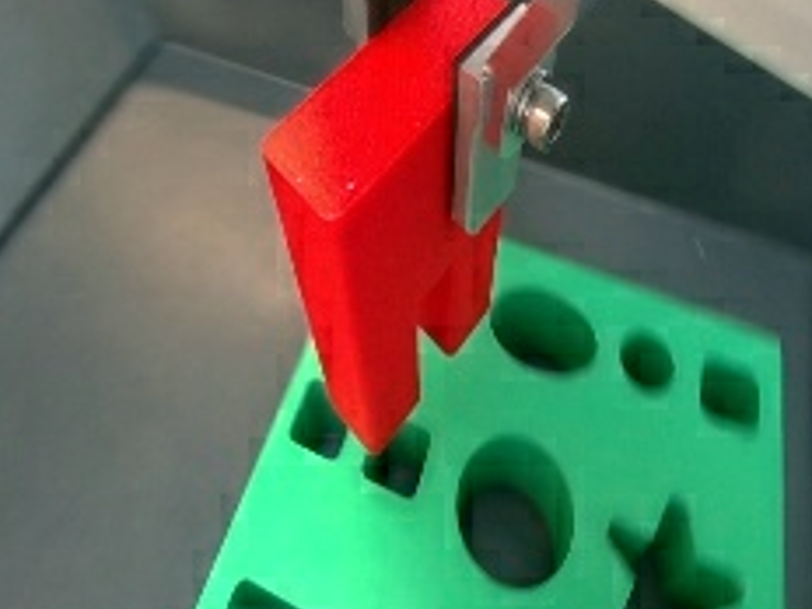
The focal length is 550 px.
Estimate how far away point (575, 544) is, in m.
0.237
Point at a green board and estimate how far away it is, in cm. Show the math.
Pixel: (635, 425)
Edges: (253, 479), (782, 479)
Apparent span = 782 - 253 = 529 px
Real span ~ 24.3 cm
Distance from the camera = focal length * real span / apparent span = 550 * 24.3 / 529 = 25.3 cm
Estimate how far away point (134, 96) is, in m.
0.457
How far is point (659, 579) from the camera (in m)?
0.269
